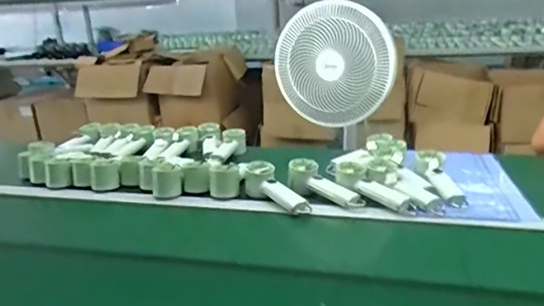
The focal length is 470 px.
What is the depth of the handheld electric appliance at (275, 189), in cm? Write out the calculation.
Edge pixels: (244, 163), (293, 214)
Actual size ≈ 14.9 cm
Apparent size = √((293 - 244)² + (214 - 163)²) = 71 px
Depth = focal length · actual size / apparent size = 470 · 14.9 / 71 = 98.6 cm
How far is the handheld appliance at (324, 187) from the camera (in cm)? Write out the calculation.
Edge pixels: (287, 177), (365, 201)
Actual size ≈ 17.6 cm
Apparent size = √((365 - 287)² + (201 - 177)²) = 82 px
Depth = focal length · actual size / apparent size = 470 · 17.6 / 82 = 100.9 cm
